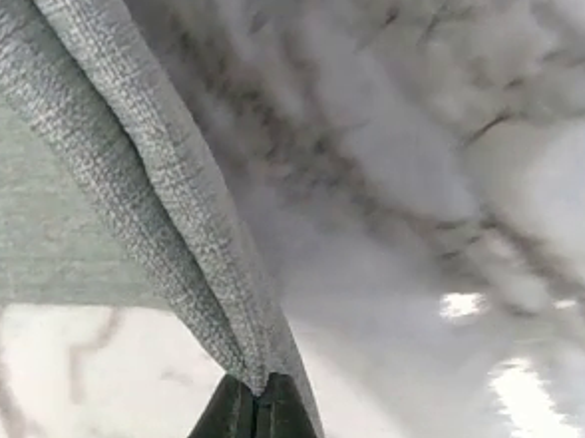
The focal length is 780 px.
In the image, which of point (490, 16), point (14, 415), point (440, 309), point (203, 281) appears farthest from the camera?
point (14, 415)

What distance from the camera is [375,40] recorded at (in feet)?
0.74

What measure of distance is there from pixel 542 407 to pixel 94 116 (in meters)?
0.17

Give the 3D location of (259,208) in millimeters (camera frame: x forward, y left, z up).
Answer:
(253, 11, 3)

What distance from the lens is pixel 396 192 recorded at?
0.23 metres

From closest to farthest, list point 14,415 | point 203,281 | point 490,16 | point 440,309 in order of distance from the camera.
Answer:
point 203,281, point 490,16, point 440,309, point 14,415

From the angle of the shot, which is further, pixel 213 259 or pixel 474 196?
pixel 474 196

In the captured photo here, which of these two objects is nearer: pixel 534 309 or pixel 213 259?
pixel 213 259

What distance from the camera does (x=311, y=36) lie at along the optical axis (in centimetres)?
23.5

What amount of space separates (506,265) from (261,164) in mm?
82

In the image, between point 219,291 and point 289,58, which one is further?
point 289,58

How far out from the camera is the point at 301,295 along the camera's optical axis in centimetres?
25.3

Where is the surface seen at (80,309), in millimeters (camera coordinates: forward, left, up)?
(294, 80, -34)

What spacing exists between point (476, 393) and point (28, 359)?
18.0 centimetres

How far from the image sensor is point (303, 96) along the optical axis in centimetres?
23.9

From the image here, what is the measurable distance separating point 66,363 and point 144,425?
0.04m

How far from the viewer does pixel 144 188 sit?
0.406 feet

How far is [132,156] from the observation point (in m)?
0.12

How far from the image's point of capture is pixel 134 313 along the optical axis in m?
0.28

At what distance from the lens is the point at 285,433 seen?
0.11m

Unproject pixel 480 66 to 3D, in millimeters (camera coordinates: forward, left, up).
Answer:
(216, -51, 41)

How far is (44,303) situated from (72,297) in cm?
1.7

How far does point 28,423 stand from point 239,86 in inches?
6.78
